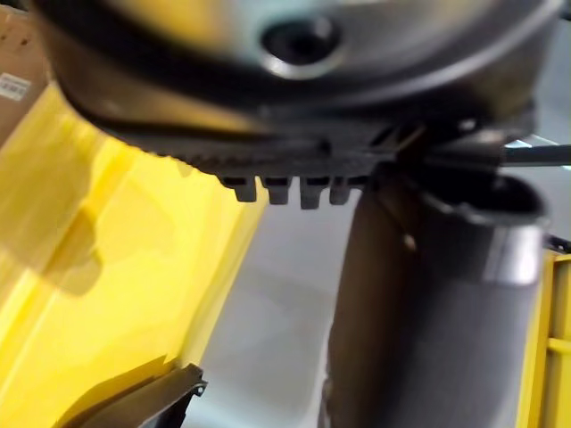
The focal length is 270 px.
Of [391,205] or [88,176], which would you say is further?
[88,176]

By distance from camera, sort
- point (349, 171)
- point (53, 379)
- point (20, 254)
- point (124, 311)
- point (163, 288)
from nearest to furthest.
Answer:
point (349, 171) → point (20, 254) → point (53, 379) → point (124, 311) → point (163, 288)

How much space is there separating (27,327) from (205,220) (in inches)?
7.85

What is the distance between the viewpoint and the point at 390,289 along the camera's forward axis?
0.172 feet

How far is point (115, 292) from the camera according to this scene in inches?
6.85

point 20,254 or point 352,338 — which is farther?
point 20,254

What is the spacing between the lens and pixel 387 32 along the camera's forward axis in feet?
0.139

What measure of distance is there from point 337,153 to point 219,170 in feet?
0.114

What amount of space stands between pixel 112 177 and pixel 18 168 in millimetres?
35

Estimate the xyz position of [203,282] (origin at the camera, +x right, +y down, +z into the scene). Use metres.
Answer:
(-0.134, 0.078, 0.382)

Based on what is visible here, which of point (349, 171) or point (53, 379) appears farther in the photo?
point (53, 379)

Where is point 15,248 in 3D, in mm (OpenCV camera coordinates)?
(-120, 8, 111)

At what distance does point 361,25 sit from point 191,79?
0.030 m

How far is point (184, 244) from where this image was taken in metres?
0.264

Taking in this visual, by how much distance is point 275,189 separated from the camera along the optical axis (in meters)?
0.112

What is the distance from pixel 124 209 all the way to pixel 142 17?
0.137m

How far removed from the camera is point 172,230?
0.229m

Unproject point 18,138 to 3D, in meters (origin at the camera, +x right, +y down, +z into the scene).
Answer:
(-0.125, -0.040, 0.116)

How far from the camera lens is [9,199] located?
4.42 inches

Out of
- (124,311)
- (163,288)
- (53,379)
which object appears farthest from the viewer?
(163,288)

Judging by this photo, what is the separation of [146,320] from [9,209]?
0.155 meters

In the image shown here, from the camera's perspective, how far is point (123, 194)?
148mm

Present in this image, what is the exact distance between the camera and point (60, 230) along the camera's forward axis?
11.6cm
